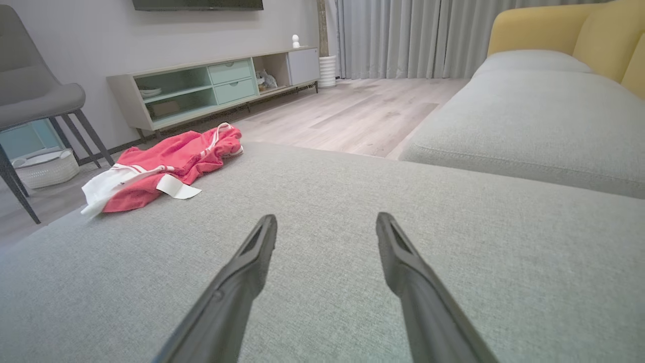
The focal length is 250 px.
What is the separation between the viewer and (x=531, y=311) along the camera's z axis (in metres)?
0.157

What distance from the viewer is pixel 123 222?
1.044 ft

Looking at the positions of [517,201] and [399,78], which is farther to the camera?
[399,78]

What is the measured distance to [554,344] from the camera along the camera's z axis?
0.457 feet

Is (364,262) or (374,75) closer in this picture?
(364,262)

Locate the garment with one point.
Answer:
(161,164)

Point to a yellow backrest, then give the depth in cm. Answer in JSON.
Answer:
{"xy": [564, 30], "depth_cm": 176.5}

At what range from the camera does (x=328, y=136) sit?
1.653 metres

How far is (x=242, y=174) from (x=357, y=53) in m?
3.858

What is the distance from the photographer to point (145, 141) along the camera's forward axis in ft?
6.362

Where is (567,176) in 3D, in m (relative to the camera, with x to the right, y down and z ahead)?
(0.407, -0.042, 0.398)

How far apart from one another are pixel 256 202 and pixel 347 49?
13.183 feet

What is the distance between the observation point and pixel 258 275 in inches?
3.31

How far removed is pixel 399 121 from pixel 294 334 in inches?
71.36

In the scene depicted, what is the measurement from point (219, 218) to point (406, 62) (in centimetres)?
374.6

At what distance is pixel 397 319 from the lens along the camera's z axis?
0.540 feet

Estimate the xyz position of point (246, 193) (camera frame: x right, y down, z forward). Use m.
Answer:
(-0.102, -0.011, 0.331)

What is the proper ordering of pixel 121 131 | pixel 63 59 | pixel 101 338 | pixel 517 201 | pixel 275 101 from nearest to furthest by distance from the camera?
pixel 101 338 < pixel 517 201 < pixel 63 59 < pixel 121 131 < pixel 275 101

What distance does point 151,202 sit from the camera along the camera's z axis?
35.1 centimetres
